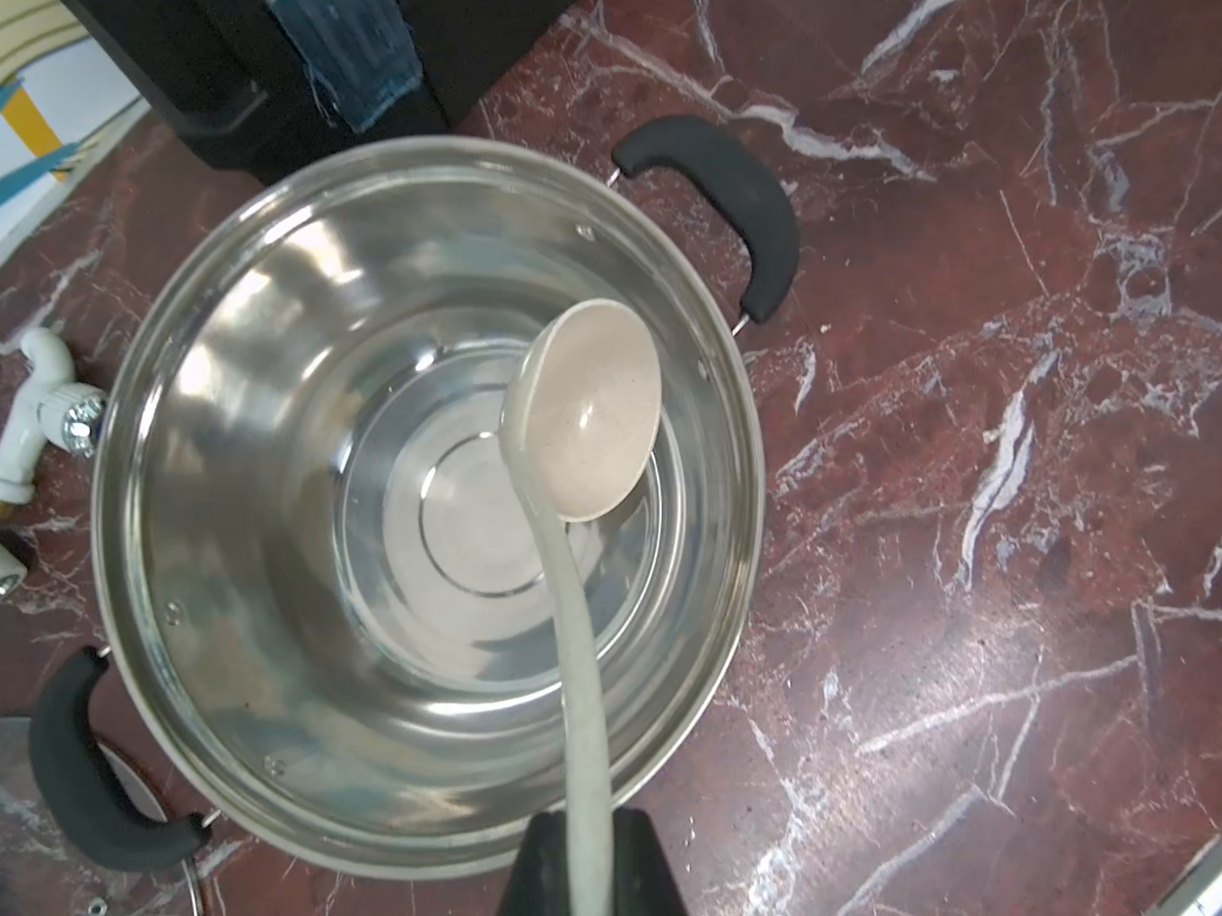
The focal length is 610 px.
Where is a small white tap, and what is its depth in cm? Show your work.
Location: (58, 406)
Endpoints: (19, 504), (70, 356)
Apparent size = sqrt((70 - 19)^2 + (504 - 356)^2) = 157 px
Actual size ≈ 8.8 cm
Depth = focal length * actual size / apparent size = 610 * 8.8 / 157 = 34.2 cm
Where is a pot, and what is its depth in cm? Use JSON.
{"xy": [321, 589], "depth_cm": 31.4}
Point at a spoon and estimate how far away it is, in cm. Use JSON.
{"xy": [579, 424], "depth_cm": 26.2}
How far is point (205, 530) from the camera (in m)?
0.266
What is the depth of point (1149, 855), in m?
0.293
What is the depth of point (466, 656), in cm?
33.2
